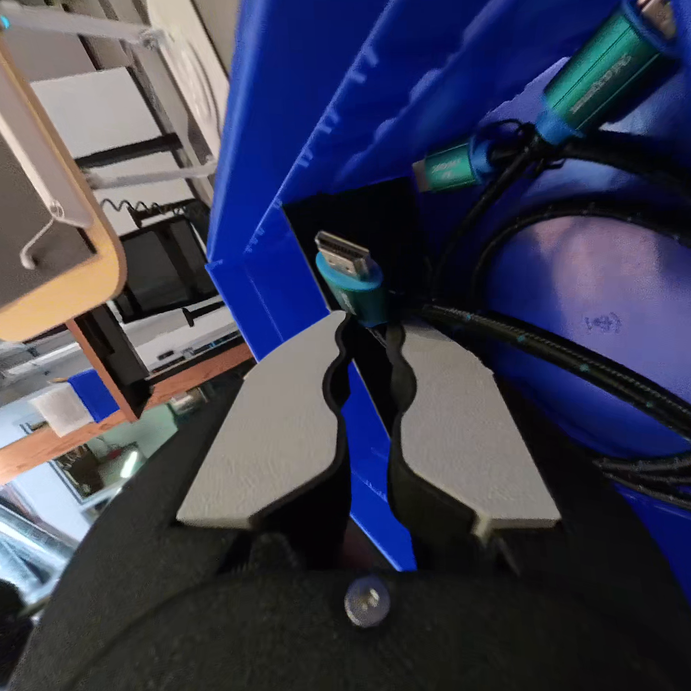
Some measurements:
Q1. Which one is more distant from the lens: the spot at pixel (598, 237) or the blue bin at (407, 48)?
A) the blue bin at (407, 48)
B) the spot at pixel (598, 237)
A1. B

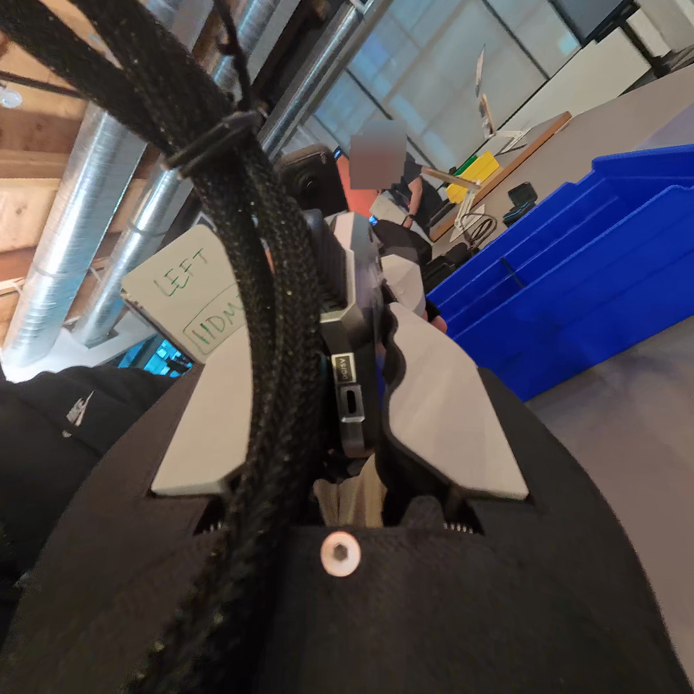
Q2. Which one is more distant from the lens: the spot at pixel (630, 86) or the blue bin at (604, 278)?
A) the blue bin at (604, 278)
B) the spot at pixel (630, 86)
A2. B

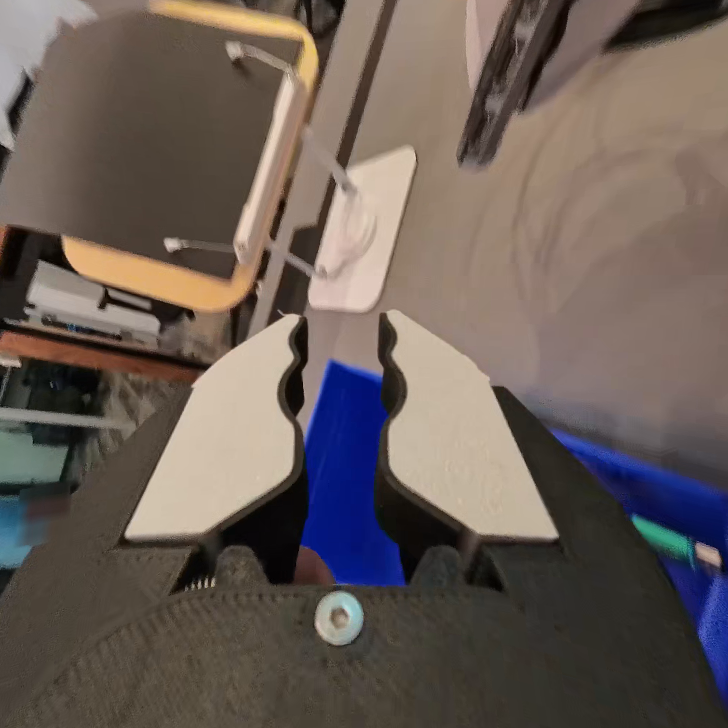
Q3. Which one is more distant from the lens: the blue bin at (706, 612) or the spot at pixel (603, 176)?
A) the spot at pixel (603, 176)
B) the blue bin at (706, 612)
A3. A

